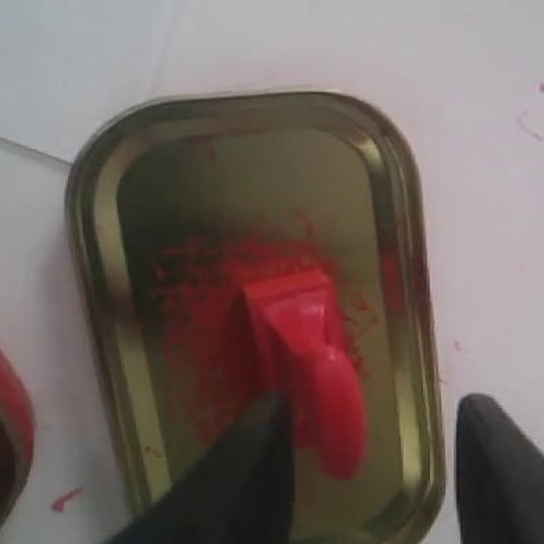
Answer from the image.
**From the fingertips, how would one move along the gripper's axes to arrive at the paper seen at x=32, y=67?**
left: 7.9 cm, up: 6.5 cm, forward: 7.2 cm

